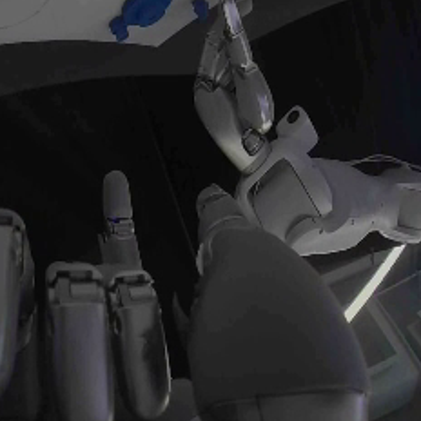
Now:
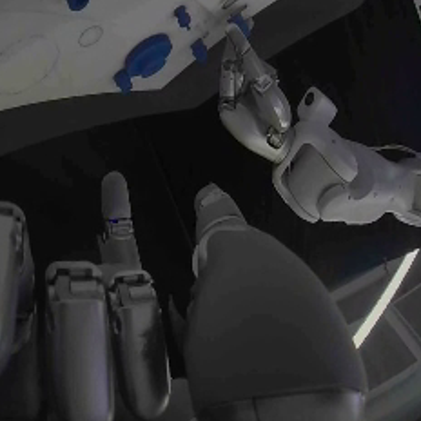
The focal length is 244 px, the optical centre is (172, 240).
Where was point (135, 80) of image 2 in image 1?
[131, 30]
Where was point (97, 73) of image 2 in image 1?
[92, 16]
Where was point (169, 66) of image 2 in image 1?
[168, 19]
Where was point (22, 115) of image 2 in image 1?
[11, 55]
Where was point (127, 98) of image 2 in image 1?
[122, 51]
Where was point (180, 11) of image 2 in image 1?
out of view
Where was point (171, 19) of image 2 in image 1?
out of view
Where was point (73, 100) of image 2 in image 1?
[65, 45]
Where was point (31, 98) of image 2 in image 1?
[21, 36]
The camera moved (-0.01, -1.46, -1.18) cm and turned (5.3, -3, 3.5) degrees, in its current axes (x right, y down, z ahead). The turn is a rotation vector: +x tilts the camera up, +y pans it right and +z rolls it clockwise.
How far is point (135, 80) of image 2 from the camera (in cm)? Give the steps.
In image 1: (131, 30)
Lens distortion: too large to triangulate
Depth by eye ≈ 32.8 cm
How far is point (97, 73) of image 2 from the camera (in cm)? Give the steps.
In image 1: (92, 16)
Lens distortion: too large to triangulate
Depth by eye ≈ 24.4 cm
